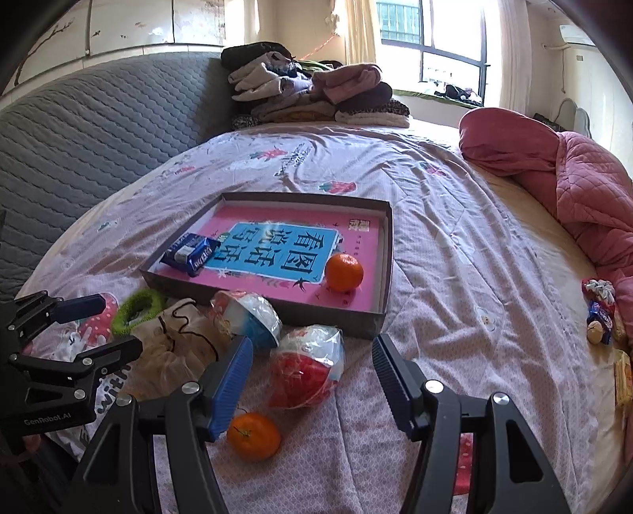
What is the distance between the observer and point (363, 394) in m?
0.175

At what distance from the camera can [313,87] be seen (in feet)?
3.452

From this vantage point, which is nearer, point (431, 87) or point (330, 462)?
point (330, 462)

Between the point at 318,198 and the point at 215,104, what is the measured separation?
116.2 centimetres

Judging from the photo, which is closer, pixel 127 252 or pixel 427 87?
pixel 127 252

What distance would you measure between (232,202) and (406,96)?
2681 millimetres

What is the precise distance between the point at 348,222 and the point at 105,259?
44.2 cm

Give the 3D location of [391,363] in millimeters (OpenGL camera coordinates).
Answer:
(32, -36, -93)

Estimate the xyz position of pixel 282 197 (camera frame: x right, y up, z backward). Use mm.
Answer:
(-53, 134, -394)

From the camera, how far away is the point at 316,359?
6.05 inches

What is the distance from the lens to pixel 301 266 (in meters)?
0.289

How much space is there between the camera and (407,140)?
0.706 m

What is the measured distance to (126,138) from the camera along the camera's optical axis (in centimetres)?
59.3

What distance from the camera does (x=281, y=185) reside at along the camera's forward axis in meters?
0.476

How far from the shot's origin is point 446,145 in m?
0.668

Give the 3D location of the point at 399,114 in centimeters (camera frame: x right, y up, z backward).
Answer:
(44.1, 84.0, -99.1)

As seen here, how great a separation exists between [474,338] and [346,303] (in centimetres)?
13.8

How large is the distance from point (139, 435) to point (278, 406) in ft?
0.375

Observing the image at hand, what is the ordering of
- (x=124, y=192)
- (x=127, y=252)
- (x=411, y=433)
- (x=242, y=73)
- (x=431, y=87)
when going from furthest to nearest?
(x=431, y=87) > (x=242, y=73) > (x=124, y=192) > (x=127, y=252) > (x=411, y=433)

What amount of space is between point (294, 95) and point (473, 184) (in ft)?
3.598

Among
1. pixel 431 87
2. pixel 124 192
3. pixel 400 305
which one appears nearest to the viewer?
pixel 400 305

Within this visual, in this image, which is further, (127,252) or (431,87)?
(431,87)

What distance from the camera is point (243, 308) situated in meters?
0.181
